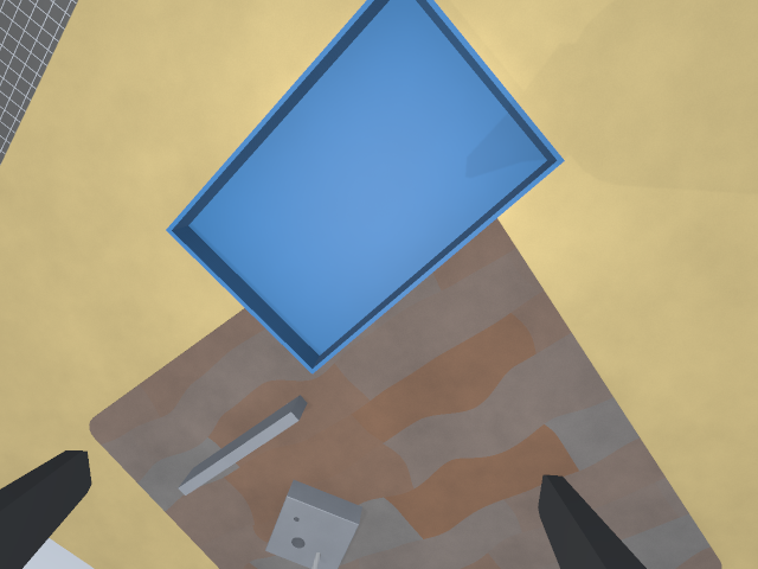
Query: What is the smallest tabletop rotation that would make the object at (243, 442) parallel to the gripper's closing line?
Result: Approximately 41°
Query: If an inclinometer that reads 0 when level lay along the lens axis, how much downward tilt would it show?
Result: Approximately 72°
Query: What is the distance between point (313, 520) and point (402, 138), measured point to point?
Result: Approximately 30.1 centimeters
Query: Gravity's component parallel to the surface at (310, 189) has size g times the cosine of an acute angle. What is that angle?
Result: Approximately 90°
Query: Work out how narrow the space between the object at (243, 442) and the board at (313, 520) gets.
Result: Approximately 4.9 centimeters
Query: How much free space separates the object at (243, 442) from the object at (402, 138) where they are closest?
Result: Approximately 3.6 centimeters
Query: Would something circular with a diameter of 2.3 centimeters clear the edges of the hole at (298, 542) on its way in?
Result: No
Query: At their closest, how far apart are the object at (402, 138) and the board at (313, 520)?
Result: Approximately 11.7 centimeters
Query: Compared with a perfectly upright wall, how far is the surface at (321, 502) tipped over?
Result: Approximately 1°
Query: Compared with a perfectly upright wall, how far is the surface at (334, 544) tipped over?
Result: Approximately 90°
